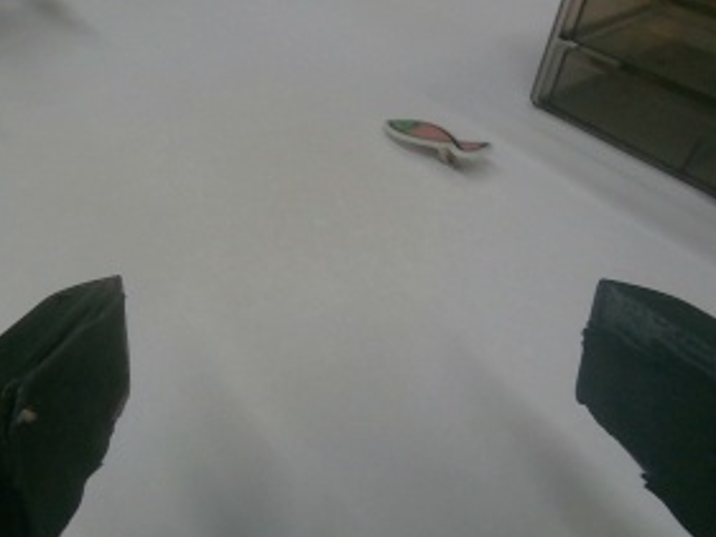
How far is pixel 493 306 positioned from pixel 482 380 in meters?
0.032

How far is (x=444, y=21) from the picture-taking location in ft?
1.240

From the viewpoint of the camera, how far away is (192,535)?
0.456ft

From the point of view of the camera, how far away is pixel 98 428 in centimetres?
7.5

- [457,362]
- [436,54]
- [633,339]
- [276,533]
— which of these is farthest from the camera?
[436,54]

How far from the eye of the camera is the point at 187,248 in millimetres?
212

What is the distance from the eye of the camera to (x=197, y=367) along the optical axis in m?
0.175

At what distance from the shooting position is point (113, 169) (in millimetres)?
245

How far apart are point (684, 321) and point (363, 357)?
0.372 feet

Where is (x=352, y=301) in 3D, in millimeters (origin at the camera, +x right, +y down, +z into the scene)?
(-2, 12, 200)

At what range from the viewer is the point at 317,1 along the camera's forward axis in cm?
39.3

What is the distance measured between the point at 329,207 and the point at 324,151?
42mm

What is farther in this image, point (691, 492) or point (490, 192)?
point (490, 192)

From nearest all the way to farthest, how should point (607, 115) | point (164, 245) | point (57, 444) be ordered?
point (57, 444)
point (164, 245)
point (607, 115)

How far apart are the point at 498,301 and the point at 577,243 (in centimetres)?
4.9

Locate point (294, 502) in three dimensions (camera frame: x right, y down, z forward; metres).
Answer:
(-0.017, 0.063, 0.148)

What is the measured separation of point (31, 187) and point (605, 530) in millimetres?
249

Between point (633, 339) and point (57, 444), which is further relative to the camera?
point (633, 339)

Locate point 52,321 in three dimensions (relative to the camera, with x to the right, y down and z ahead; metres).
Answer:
(-0.041, 0.007, 0.070)

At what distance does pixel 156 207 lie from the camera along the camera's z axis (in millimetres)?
228

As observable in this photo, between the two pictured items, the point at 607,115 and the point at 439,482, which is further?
the point at 607,115

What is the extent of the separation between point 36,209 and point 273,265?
0.355 feet

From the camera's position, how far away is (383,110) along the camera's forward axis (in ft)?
0.960
